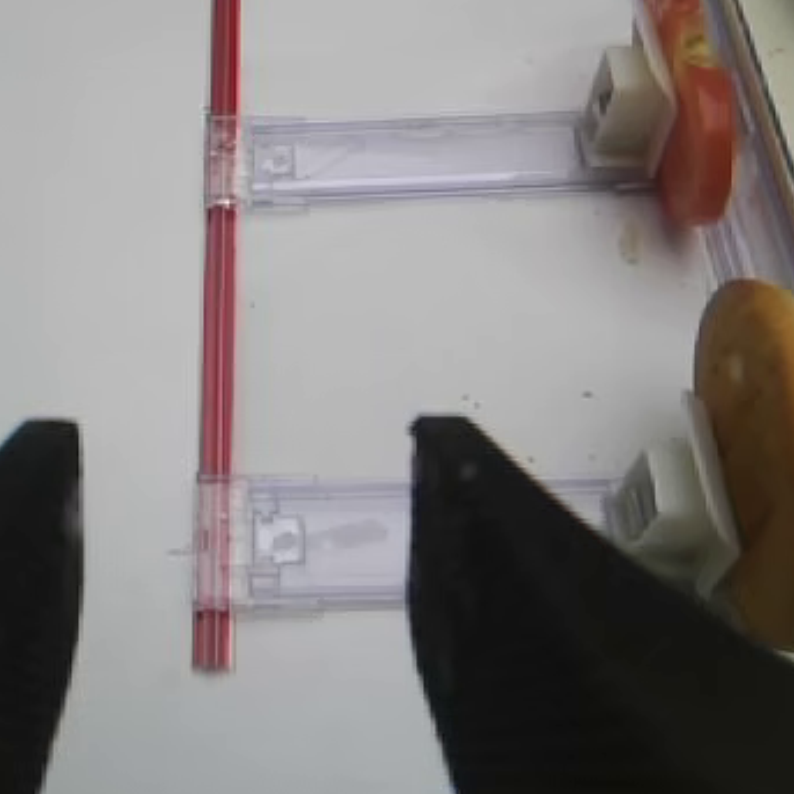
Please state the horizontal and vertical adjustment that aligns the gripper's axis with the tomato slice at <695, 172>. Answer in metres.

right 0.137 m and down 0.036 m

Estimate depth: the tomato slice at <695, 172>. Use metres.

0.339 m

